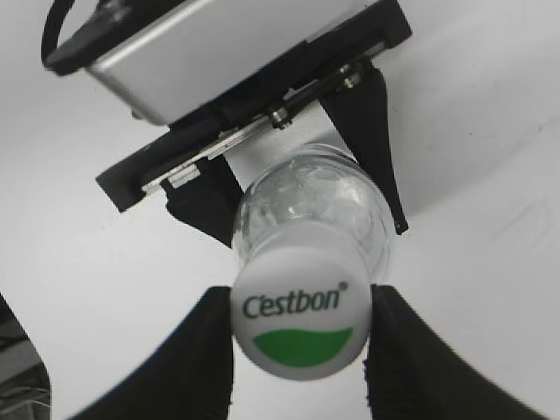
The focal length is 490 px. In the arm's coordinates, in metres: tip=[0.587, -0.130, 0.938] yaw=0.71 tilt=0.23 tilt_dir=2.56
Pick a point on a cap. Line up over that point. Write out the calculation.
Cap: at (299, 317)
Spot straight below the gripper: (301, 327)
Offset right in the image ≈ 0.001 m
Offset up in the image ≈ 0.010 m
Image right, in the arm's axes = (cos(yaw), sin(yaw)) = (cos(0.71), sin(0.71)) = (0.758, 0.652)
Image up, in the arm's axes = (-sin(yaw), cos(yaw)) = (-0.652, 0.758)
Move = offset right * image right + offset up * image up = 0.001 * (0.758, 0.652) + 0.010 * (-0.652, 0.758) = (-0.006, 0.008) m
New position = tip + move = (0.587, -0.130) + (-0.006, 0.008) = (0.581, -0.122) m
Length of the move = sqrt((-0.006)^2 + 0.008^2) = 0.010 m
Lined up before the move (within 0.02 m)? 0.010 < 0.02, so yes
